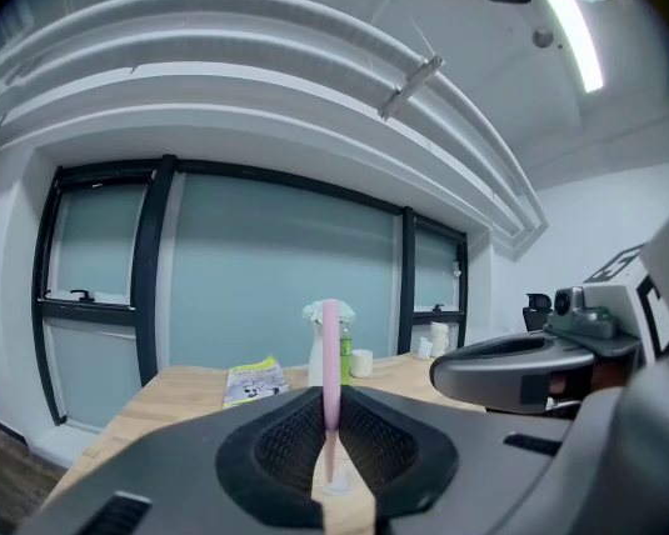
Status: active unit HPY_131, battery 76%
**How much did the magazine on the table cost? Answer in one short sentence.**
I can't tell its price from the photo.

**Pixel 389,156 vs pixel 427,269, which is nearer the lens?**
Pixel 389,156

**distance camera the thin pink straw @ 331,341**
~9.6cm

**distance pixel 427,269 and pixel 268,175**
~143.1cm

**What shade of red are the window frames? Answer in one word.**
Black

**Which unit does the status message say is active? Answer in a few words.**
Unit HPY_131

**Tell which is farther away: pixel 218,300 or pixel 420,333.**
Pixel 420,333

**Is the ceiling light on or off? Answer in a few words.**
It's switched on.

